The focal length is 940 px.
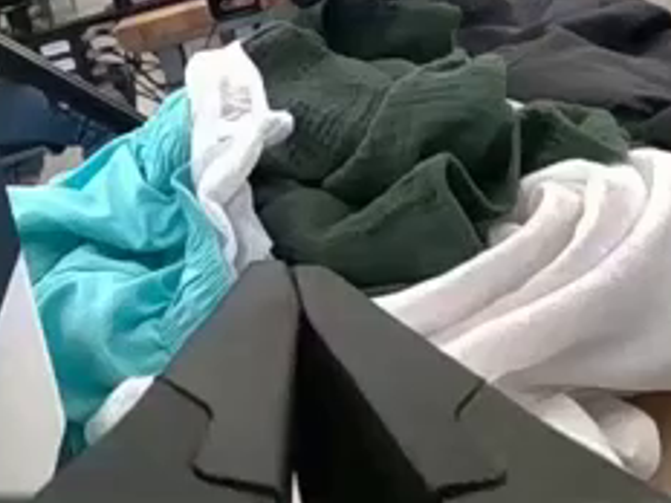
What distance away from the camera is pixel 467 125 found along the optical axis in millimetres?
450

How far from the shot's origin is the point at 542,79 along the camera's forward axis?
0.551 metres

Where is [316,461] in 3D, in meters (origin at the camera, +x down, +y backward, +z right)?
(0.020, -0.094, -0.002)

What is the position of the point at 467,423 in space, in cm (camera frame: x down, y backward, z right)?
(1.2, -7.2, 0.9)

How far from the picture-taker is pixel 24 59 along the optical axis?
2.473 feet

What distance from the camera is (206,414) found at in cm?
7.0

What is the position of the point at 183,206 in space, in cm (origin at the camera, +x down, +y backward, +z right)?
(-2.2, -45.4, -7.5)

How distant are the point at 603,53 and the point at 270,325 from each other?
50.9 centimetres

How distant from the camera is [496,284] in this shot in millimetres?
366

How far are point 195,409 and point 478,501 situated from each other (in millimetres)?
21

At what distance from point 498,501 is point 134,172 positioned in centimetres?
43.8

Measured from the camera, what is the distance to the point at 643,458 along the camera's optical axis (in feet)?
1.202

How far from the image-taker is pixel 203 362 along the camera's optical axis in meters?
0.079

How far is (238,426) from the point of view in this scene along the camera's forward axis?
69 millimetres

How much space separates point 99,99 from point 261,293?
723mm

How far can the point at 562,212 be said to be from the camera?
0.375m

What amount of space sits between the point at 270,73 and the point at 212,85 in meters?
0.037

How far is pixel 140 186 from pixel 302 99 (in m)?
0.099
